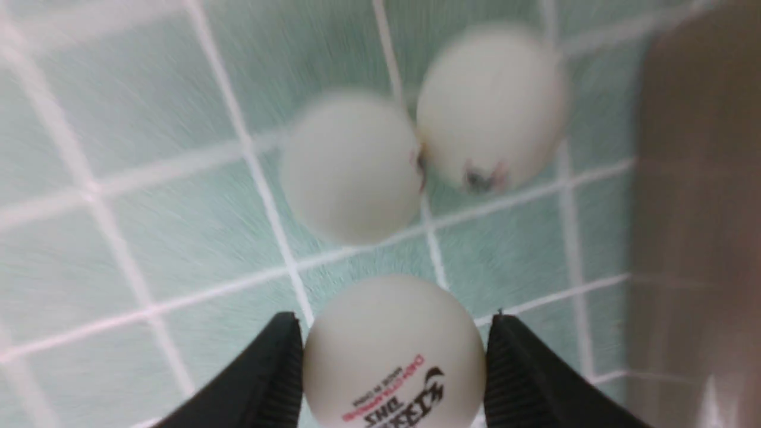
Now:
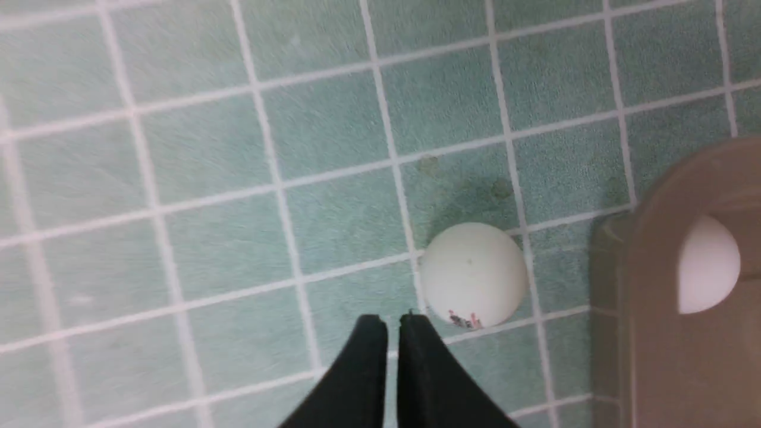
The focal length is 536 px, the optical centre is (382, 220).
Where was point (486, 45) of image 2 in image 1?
out of view
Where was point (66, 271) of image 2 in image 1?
out of view
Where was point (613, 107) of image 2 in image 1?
out of view
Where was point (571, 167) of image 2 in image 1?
out of view
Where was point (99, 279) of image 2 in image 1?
out of view
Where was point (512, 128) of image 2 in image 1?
out of view
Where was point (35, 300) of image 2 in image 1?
out of view
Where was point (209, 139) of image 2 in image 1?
out of view
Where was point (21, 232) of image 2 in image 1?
out of view
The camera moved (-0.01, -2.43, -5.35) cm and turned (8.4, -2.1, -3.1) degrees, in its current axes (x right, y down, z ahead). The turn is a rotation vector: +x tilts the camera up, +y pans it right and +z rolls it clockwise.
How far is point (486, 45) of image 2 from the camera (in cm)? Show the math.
In image 1: out of view, so can't triangulate
Depth by eye ≈ 21.2 cm
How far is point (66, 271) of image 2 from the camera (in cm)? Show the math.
In image 1: out of view, so can't triangulate
Depth by eye ≈ 20.2 cm
